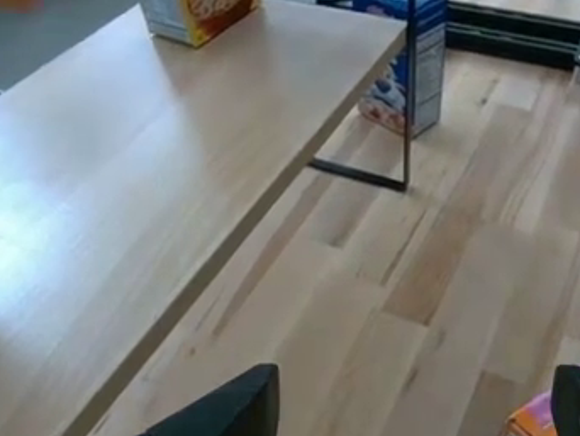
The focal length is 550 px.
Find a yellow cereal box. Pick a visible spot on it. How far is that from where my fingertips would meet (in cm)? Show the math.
Where the fingertips would meet: pixel (424, 392), depth ≈ 11.0 cm
Yellow cereal box: pixel (212, 12), depth ≈ 35.1 cm
Forward = object depth − fingertip depth = 35.1 − 11.0 = 24.1 cm
Right of the fingertips ≈ -11.3 cm
Down from the fingertips ≈ -20.2 cm
Distance = √(forward² + right² + down²) = √(24.1² + (-11.3)² + (-20.2)²) = 33.4 cm
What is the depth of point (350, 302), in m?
0.407
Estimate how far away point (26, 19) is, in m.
2.575
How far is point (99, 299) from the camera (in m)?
0.227
